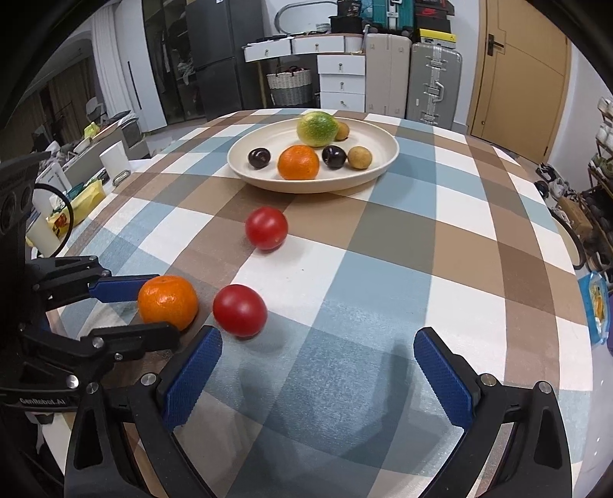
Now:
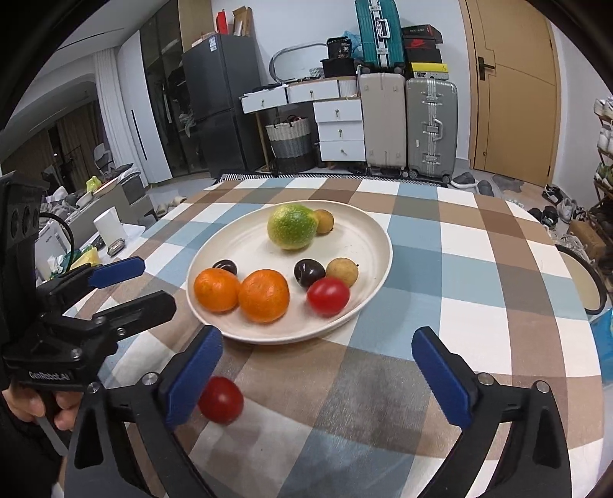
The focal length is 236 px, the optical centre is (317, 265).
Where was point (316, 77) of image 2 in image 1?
[322, 32]
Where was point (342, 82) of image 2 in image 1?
[348, 38]
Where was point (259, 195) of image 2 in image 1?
[276, 118]
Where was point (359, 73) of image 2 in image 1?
[366, 32]
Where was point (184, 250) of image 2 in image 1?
[210, 154]
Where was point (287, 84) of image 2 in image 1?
[292, 37]
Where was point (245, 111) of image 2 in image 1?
[247, 60]
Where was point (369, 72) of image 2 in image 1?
[376, 32]
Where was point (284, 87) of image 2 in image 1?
[290, 39]
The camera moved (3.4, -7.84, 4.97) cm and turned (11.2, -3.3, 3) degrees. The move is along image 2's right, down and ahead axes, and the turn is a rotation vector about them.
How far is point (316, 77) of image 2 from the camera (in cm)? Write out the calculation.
Match in image 1: (322, 32)
Lens distortion: too large to triangulate
Depth ≈ 135.7 cm
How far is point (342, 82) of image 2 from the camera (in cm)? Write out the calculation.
Match in image 1: (348, 38)
Lens distortion: too large to triangulate
Depth ≈ 124.8 cm
